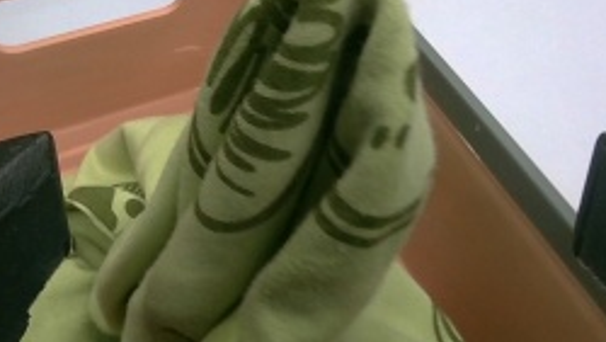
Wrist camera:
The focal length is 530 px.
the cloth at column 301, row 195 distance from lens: 8.1 centimeters.
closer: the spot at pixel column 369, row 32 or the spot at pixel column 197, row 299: The spot at pixel column 369, row 32.
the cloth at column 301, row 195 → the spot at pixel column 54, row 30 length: 27.7 centimeters.
